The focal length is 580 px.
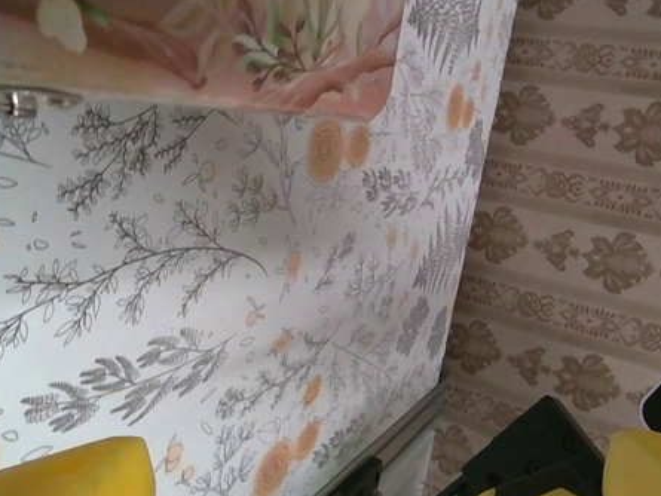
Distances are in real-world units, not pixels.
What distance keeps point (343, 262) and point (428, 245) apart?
0.550 ft

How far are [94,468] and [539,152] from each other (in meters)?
0.635

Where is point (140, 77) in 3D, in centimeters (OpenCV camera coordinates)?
(-3.3, -2.9, 10.2)

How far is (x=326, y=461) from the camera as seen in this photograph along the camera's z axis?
0.436m

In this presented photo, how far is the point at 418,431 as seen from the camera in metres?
0.645

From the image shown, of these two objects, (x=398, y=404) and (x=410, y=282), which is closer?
(x=410, y=282)

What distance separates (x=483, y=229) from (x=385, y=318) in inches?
10.03

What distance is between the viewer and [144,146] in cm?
21.6

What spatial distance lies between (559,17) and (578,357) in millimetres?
380

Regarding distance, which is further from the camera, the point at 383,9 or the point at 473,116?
the point at 473,116

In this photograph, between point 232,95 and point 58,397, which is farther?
point 58,397

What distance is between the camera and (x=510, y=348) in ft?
2.206

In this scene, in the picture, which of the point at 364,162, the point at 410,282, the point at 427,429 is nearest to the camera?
the point at 364,162

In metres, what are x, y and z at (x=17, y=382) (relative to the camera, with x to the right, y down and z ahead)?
(-0.102, 0.044, 0.194)

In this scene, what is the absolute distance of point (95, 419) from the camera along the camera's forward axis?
0.228m

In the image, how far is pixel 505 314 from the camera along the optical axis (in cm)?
67.2

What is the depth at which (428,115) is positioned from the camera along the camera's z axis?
452 millimetres

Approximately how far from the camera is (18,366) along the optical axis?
0.193 meters

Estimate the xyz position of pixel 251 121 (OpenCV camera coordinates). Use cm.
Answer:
(-3.5, -5.8, 26.7)

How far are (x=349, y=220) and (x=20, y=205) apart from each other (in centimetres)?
22.2

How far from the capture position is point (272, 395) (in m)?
0.343

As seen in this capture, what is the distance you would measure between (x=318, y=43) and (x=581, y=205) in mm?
555

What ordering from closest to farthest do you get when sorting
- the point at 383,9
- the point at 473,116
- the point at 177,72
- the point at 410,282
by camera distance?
the point at 177,72 → the point at 383,9 → the point at 410,282 → the point at 473,116
